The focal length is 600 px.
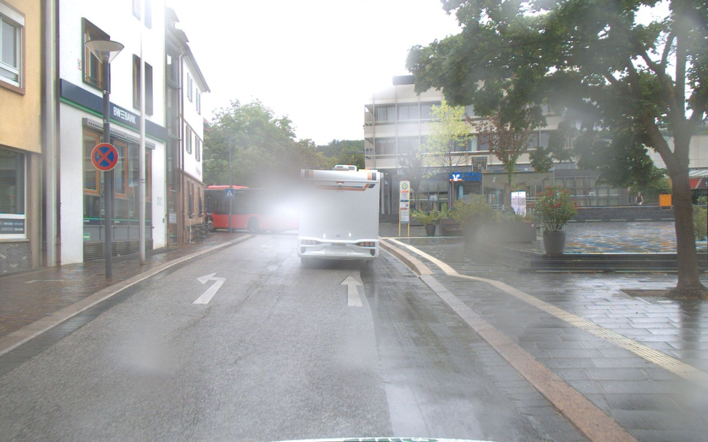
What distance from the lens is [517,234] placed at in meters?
22.4

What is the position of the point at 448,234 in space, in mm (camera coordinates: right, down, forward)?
(4952, 922, 33328)

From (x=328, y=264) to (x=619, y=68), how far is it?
375 inches

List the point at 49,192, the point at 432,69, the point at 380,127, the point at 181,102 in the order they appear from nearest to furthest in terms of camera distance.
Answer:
the point at 432,69, the point at 49,192, the point at 181,102, the point at 380,127

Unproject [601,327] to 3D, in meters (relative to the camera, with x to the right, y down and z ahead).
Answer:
(3.12, 1.35, 7.69)

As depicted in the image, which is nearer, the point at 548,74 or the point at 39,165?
the point at 548,74

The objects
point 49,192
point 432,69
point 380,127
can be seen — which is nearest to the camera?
point 432,69

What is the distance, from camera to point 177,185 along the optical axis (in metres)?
27.3

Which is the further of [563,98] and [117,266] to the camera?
[117,266]

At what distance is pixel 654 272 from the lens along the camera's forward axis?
14.3 m

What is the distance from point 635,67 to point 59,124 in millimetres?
13938

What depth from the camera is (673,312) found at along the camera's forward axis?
8534 millimetres

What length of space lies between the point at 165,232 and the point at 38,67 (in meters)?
9.55

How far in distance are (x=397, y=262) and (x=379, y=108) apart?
164 ft

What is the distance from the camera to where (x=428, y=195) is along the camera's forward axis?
6043 cm

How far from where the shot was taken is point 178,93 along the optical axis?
27.3m

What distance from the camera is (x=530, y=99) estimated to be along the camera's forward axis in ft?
38.9

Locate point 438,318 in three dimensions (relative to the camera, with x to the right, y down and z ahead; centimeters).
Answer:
(118, 144, 891)

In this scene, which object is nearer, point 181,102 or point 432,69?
point 432,69

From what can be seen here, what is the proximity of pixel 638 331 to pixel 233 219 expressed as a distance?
3541 cm

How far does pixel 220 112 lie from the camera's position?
62872 mm

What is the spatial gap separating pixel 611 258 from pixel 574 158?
4.52m

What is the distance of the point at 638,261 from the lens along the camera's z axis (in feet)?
49.0
